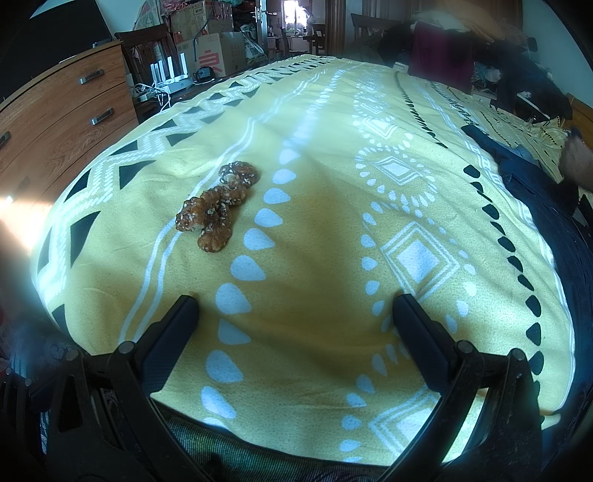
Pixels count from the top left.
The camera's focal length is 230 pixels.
[INFO] the surface at (x=413, y=65) camera range: 106.9 cm.
[INFO] Euclidean distance the surface at (x=455, y=266) to the surface at (x=162, y=205): 24.3 cm.
[INFO] the surface at (x=307, y=179) depth value: 20.3 cm.
[INFO] the surface at (x=455, y=266) z distance from camera: 14.3 cm.
[INFO] range to the surface at (x=187, y=360): 10.4 cm.
[INFO] the surface at (x=162, y=205)/the surface at (x=206, y=139) farther from lens: The surface at (x=206, y=139).
[INFO] sensor-to-surface at (x=237, y=261) distance: 15.0 cm.
[INFO] spatial distance the surface at (x=307, y=179) to the surface at (x=413, y=65): 162.6 cm.
